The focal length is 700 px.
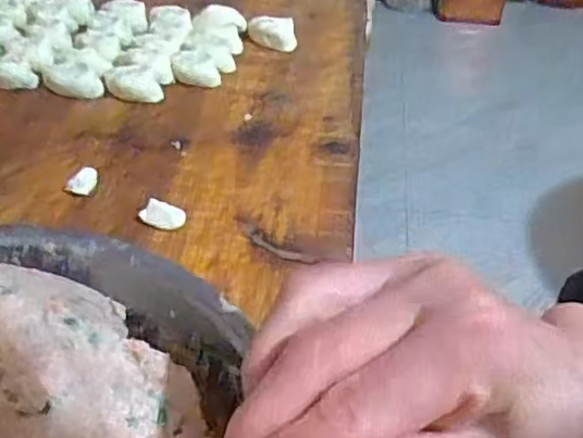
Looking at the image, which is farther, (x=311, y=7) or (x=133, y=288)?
(x=311, y=7)

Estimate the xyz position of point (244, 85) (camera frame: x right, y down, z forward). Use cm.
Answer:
(-4.3, -12.1, 63.0)

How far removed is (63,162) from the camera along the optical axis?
20.80 inches

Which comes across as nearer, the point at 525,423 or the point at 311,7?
the point at 525,423

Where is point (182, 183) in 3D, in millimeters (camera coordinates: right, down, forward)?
(-80, -26, 515)

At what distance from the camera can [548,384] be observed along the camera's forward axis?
217 millimetres

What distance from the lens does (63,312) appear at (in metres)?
0.276

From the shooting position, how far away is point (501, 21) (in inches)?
101.57

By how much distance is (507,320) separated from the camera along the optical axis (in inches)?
8.32

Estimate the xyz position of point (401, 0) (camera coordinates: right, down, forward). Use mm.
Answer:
(406, -805, 2553)

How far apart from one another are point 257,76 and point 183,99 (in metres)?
0.077

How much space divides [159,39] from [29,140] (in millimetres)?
162

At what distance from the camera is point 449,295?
8.54 inches

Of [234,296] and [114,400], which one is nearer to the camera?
[114,400]

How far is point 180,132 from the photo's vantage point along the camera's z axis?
1.841 feet

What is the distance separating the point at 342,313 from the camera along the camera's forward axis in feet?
0.758

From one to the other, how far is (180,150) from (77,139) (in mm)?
83

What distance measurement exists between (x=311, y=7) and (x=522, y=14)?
2.006 metres

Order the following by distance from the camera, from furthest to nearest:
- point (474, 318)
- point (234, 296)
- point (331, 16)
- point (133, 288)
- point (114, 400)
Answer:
point (331, 16), point (234, 296), point (133, 288), point (114, 400), point (474, 318)

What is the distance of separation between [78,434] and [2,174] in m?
0.330

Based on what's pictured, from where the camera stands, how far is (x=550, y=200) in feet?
5.942

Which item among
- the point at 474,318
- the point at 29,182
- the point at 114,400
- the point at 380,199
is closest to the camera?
the point at 474,318

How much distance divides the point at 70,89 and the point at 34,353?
400 mm
